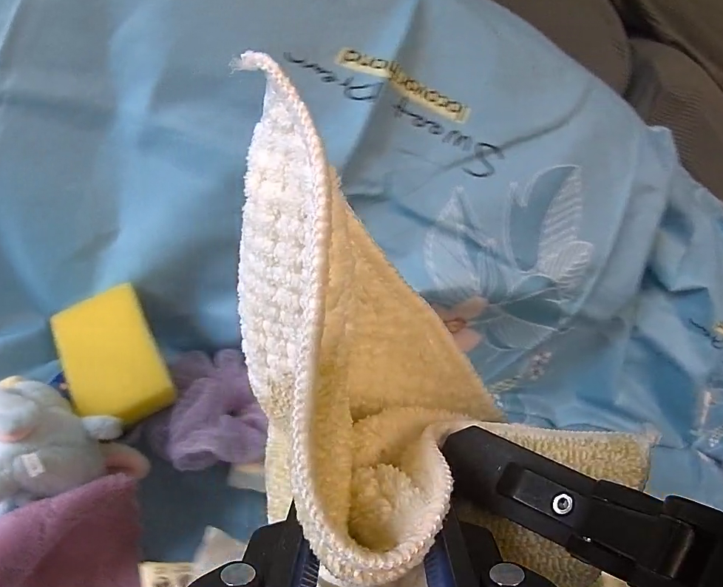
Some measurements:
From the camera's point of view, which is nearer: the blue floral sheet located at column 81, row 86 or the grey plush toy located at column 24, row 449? The grey plush toy.
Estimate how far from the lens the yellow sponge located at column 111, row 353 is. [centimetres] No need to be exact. 25 cm.
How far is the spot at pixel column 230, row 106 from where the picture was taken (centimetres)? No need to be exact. 26 cm.
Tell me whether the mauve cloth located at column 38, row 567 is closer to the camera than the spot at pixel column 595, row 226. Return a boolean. True
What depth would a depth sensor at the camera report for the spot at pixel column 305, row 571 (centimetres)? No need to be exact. 8 cm.
